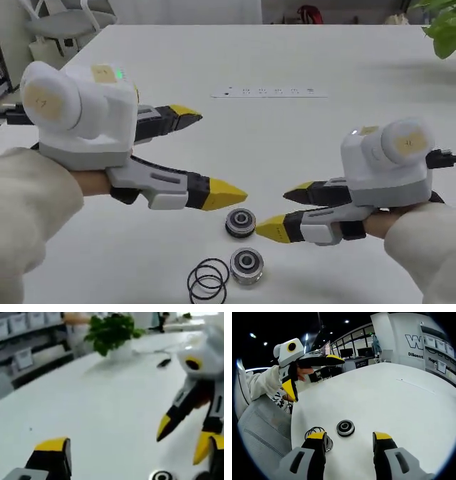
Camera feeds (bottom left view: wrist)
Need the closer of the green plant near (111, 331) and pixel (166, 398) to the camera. Pixel (166, 398)
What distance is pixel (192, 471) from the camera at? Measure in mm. About 193 millimeters
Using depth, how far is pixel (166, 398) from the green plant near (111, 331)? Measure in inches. About 19.7 inches
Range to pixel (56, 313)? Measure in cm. About 195.8 centimeters
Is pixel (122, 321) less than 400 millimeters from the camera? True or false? False
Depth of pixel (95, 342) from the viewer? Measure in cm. About 78.5 centimeters
